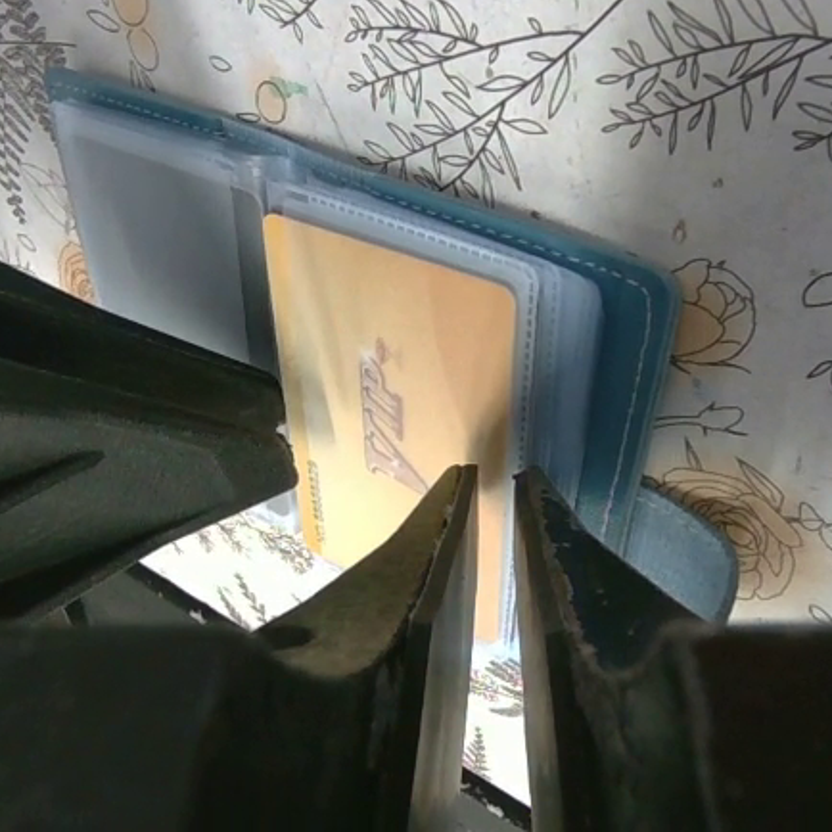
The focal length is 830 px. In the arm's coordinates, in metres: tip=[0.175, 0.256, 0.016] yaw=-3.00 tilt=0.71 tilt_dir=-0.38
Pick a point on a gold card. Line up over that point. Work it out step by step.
Gold card: pixel (397, 328)
Going straight down, the gripper lands at: (501, 477)
Error right in the picture ≈ -0.022 m
Error up in the picture ≈ 0.023 m
Picture right, in the arm's axes = (cos(yaw), sin(yaw)) = (cos(-3.00), sin(-3.00)) = (-0.990, -0.141)
Picture up, in the arm's axes = (-sin(yaw), cos(yaw)) = (0.141, -0.990)
Move = error right × picture right + error up × picture up = -0.022 × (-0.990, -0.141) + 0.023 × (0.141, -0.990) = (0.025, -0.020) m
Goal = tip + move = (0.175, 0.256) + (0.025, -0.020) = (0.200, 0.236) m
Distance to move = √(0.025² + (-0.020)²) = 0.032 m
Lined up before moving (within 0.02 m)? 0.032 ≥ 0.02, so no
